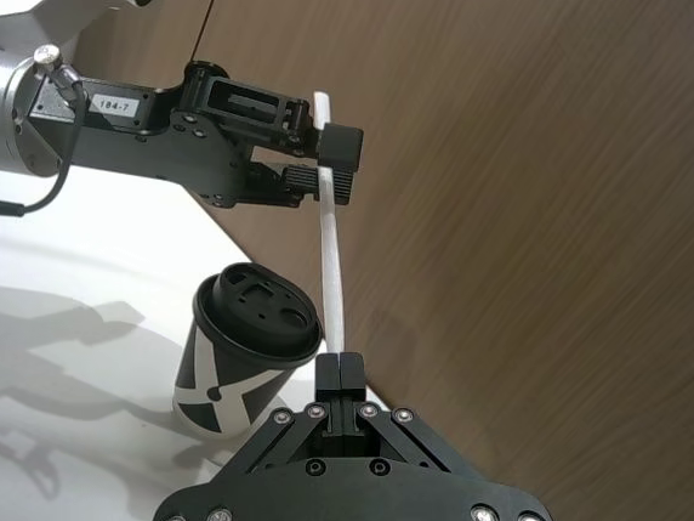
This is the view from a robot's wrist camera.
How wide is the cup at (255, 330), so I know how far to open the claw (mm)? About 78 mm.
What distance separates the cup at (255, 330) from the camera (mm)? I'd say 288 mm.
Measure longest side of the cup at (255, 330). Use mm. That's around 119 mm.
